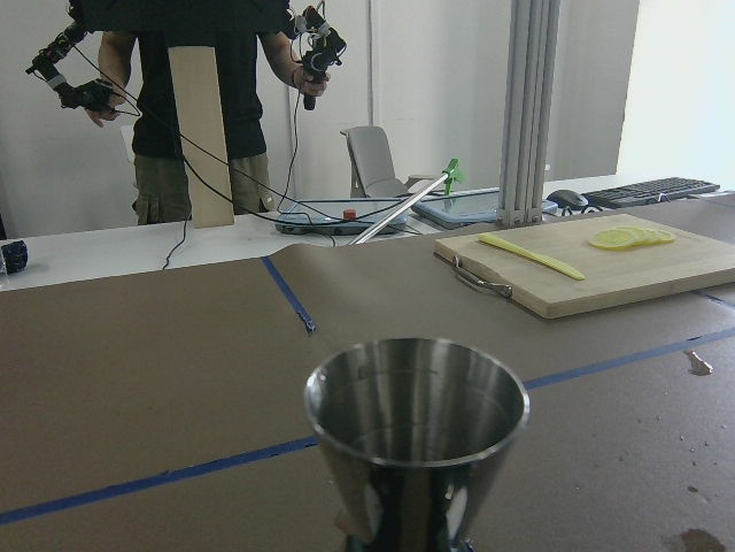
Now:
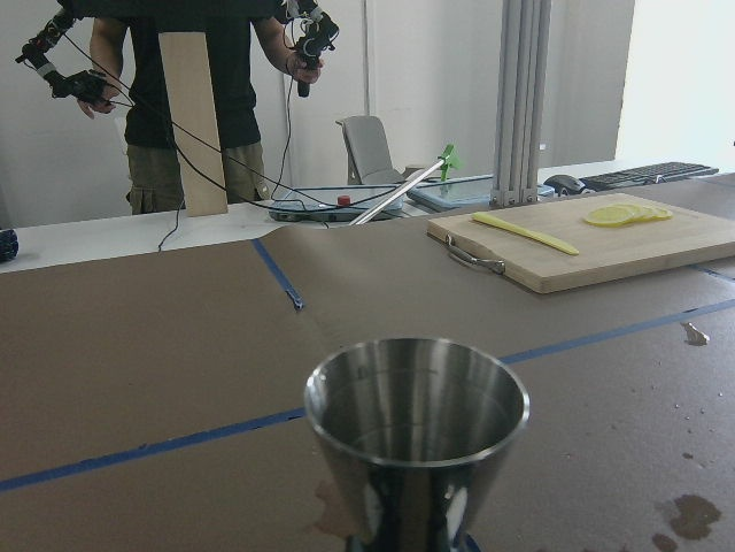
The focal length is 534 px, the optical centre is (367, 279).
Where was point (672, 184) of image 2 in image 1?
[674, 204]
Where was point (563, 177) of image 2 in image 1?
[565, 192]
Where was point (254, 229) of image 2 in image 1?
[261, 243]
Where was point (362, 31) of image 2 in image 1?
[367, 42]
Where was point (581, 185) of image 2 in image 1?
[584, 202]
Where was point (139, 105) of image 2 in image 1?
[146, 115]
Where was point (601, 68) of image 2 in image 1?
[603, 81]
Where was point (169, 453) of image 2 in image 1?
[191, 480]
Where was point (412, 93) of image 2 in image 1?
[416, 104]
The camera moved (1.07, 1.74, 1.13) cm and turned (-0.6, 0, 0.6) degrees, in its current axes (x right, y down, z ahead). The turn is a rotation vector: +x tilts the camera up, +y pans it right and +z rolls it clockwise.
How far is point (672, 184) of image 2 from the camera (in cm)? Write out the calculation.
In image 1: (674, 204)
Lens distortion: small
Corrected for the turn = (674, 204) rotated by (0.6, 0, -0.6) degrees = (674, 195)
Disparity in y = 195 − 184 = 11 px
Pixels from centre = 195 − 279 = -84 px
Depth = (focal length × move down − pixels from centre × move ahead) / disparity = (534 × 1.74 − (-84) × 1.13) / 11 = (929.16 − (-94.92)) / 11 = 1024.08 / 11 = 93.1 cm
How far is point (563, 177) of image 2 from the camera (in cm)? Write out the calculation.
In image 1: (565, 192)
Lens distortion: small
Corrected for the turn = (565, 192) rotated by (0.6, 0, -0.6) degrees = (564, 184)
Disparity in y = 184 − 177 = 7 px, too small to triangulate
Depth by eye ≈ 136.5 cm
